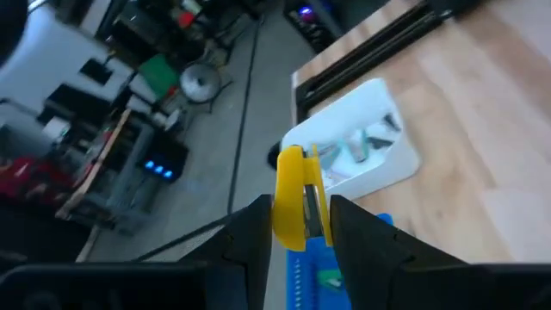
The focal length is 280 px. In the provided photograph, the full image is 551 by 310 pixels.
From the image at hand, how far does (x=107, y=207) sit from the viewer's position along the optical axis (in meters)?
2.963

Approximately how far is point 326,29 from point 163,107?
355.5cm

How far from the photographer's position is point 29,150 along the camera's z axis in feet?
11.472

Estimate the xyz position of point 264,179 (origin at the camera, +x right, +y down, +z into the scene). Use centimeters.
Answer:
(-9.6, 16.7, 214.5)

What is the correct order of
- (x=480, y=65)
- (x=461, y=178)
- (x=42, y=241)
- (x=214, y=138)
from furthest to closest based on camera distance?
(x=42, y=241) → (x=214, y=138) → (x=480, y=65) → (x=461, y=178)

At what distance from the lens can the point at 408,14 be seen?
533 mm

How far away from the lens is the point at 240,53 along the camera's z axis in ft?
13.966

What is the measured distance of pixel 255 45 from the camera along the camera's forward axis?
13.056 feet

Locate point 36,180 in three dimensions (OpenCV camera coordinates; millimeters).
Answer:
(-2628, 248, 3009)

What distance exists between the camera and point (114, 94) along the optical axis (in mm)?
3918

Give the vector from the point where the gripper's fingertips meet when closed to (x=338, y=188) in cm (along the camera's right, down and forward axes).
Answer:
(7.7, 2.4, 28.7)

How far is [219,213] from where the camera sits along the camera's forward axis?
2.354 meters

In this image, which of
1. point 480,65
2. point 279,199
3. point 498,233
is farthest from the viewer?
point 480,65

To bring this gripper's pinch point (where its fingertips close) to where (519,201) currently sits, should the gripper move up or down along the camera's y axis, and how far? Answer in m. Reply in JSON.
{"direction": "down", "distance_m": 0.026}

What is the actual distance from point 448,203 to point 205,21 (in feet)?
15.832

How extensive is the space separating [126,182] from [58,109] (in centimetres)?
129.4

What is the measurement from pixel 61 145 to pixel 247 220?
4.046 meters

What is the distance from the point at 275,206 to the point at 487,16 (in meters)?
0.515

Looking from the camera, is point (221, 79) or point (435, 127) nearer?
point (435, 127)

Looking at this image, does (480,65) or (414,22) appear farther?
(414,22)

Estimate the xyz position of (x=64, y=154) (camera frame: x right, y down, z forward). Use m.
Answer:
(-2.513, -0.037, 3.252)

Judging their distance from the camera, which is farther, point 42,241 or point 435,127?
point 42,241

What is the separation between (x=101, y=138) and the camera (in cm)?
334.6

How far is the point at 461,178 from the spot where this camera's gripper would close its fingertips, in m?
0.310

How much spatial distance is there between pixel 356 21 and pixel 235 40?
3.475 meters

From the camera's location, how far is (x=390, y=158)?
1.145ft

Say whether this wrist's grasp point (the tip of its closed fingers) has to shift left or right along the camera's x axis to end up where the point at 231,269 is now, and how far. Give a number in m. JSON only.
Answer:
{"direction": "left", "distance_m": 0.018}
